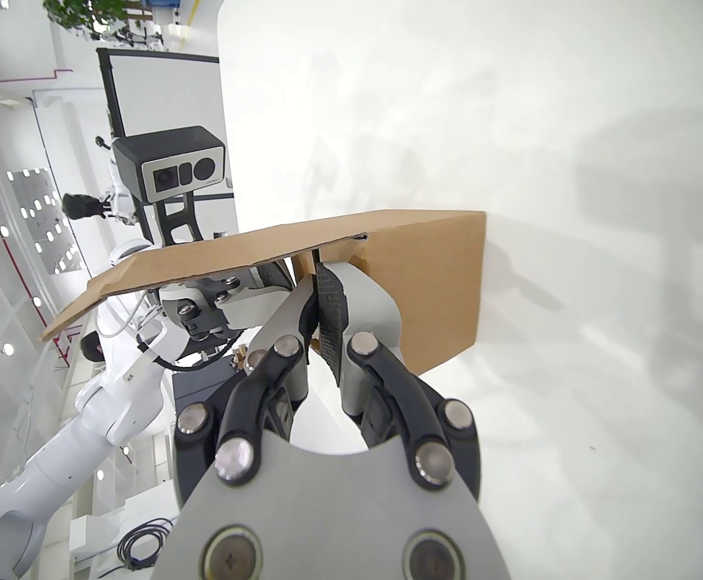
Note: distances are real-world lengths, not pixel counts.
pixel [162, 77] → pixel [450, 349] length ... 35 inches
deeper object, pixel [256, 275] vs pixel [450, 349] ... pixel [256, 275]
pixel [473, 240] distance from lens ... 5 inches
